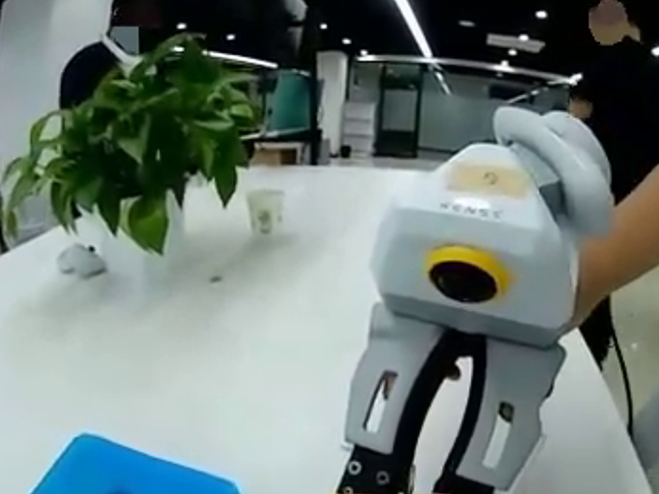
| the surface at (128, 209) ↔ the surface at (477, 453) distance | 476 mm |
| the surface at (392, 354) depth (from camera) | 166 mm |
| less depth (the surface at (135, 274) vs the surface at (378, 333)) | the surface at (378, 333) |
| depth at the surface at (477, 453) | 129 mm |
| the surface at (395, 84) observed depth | 5500 mm |
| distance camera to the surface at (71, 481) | 176 mm |
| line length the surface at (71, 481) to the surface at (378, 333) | 210 mm |
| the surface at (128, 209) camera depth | 464 mm |
